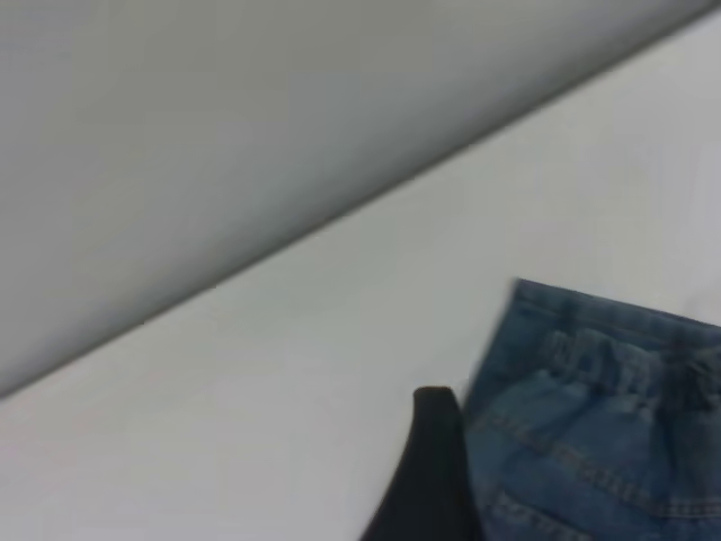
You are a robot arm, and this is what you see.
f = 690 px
The surface at (367, 367) — depth? Measure in centimetres. A rough figure will do. Number only.
Answer:
46
The surface at (420, 438) — depth? Measure in centimetres. A rough figure will do. Number only.
Answer:
11
The surface at (142, 248) — depth? Measure in centimetres. A rough figure will do. Number only.
Answer:
49
